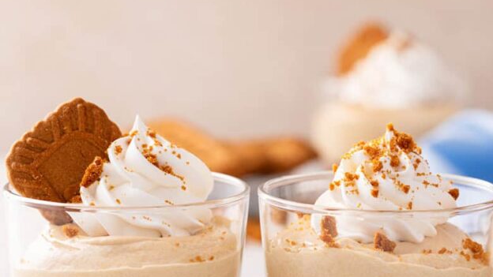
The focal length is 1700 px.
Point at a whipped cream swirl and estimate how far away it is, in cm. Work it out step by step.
Pixel: (387, 191)
Endpoints: (325, 191), (457, 191)
Size in the image = 457 - 325 = 132 px
Actual size ≈ 4.6 cm
Depth = focal length · actual size / size in the image = 1700 · 4.6 / 132 = 59.2 cm
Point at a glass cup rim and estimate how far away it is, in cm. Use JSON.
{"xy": [360, 211], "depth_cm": 57.9}
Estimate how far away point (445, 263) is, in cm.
58.8
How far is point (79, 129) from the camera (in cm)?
61.6
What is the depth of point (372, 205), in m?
0.59
